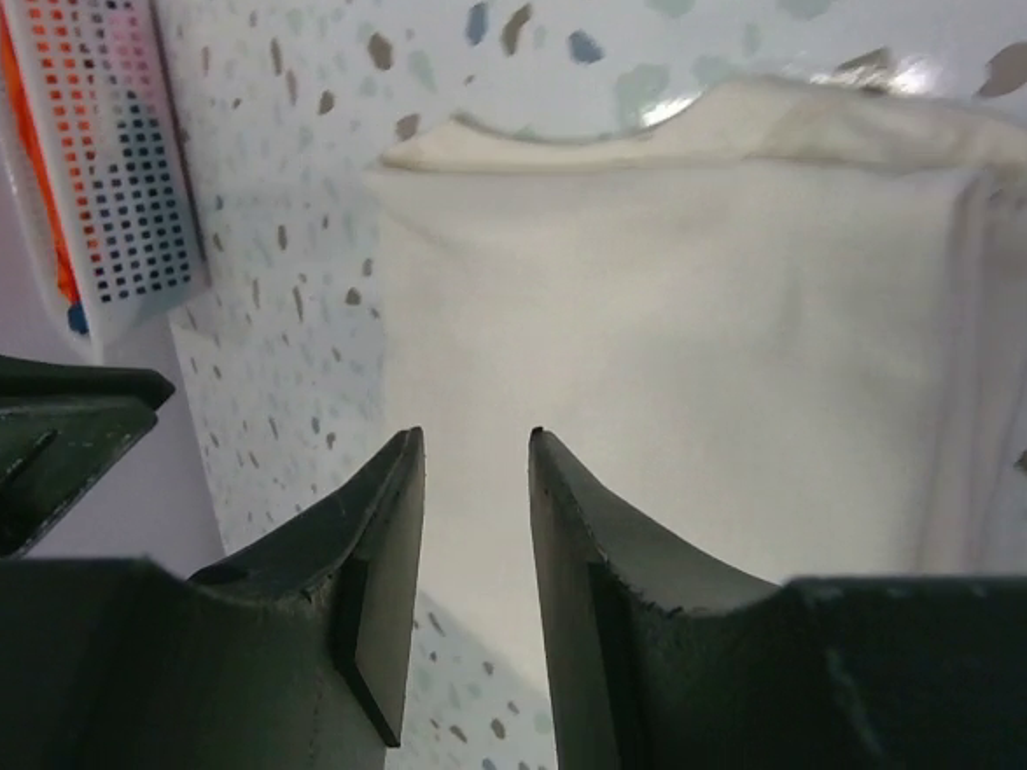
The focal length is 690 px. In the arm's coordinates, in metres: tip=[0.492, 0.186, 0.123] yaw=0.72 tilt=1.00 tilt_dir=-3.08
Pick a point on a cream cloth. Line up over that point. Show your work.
Cream cloth: pixel (737, 298)
Spot straight below the gripper: (743, 346)
Offset right in the picture ≈ -0.003 m
Offset up in the picture ≈ 0.015 m
Picture right, in the arm's axes = (cos(yaw), sin(yaw)) = (cos(0.72), sin(0.72)) = (0.752, 0.659)
Picture up, in the arm's axes = (-sin(yaw), cos(yaw)) = (-0.659, 0.752)
Move = offset right × picture right + offset up × picture up = -0.003 × (0.752, 0.659) + 0.015 × (-0.659, 0.752) = (-0.012, 0.009) m
Target = tip + move = (0.492, 0.186) + (-0.012, 0.009) = (0.480, 0.195) m
Distance to move = √((-0.012)² + 0.009²) = 0.015 m
Lined up before the move (within 0.02 m)? 0.015 < 0.02, so yes
